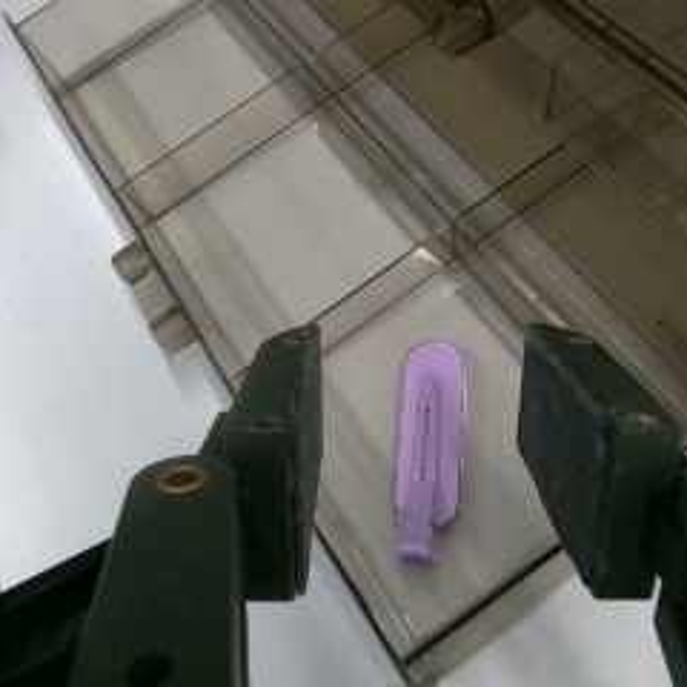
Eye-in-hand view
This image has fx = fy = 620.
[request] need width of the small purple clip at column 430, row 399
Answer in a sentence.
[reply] For the small purple clip at column 430, row 399, the width is 0.015 meters.
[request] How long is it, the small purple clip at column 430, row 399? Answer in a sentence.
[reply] Tip to tip, the small purple clip at column 430, row 399 measures about 0.052 meters.
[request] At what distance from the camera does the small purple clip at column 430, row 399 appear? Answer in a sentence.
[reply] Measured from the camera, the small purple clip at column 430, row 399 is 0.148 meters away.
